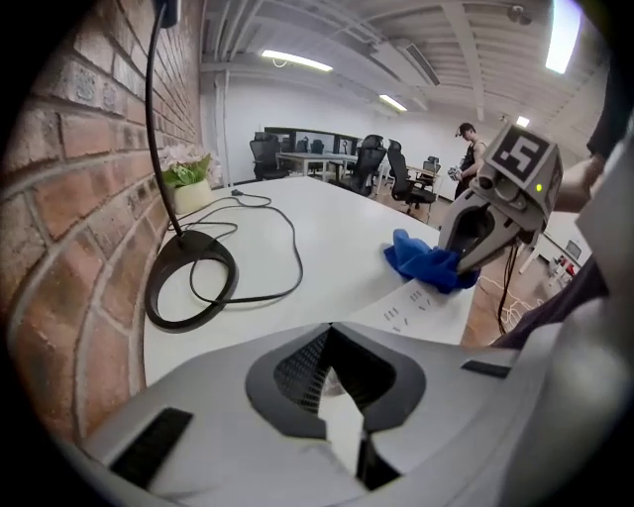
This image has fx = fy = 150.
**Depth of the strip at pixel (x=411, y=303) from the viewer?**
The strip at pixel (x=411, y=303) sits about 14.2 centimeters away.

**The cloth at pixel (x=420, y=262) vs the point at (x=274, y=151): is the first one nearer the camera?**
Yep

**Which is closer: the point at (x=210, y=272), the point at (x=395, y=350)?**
The point at (x=395, y=350), by the look of it.

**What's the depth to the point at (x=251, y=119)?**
Roughly 246.9 centimeters.

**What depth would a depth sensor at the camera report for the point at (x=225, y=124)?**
That's 216.8 centimeters.

